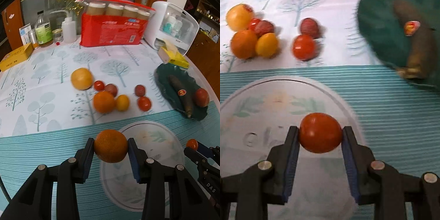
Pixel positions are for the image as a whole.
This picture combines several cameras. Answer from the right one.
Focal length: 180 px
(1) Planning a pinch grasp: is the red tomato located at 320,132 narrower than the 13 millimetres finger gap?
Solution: no
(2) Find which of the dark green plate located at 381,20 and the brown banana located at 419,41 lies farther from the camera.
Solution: the dark green plate
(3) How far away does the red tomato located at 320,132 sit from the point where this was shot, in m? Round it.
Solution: roughly 0.11 metres
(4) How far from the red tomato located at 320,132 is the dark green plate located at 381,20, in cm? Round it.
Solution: roughly 20 centimetres
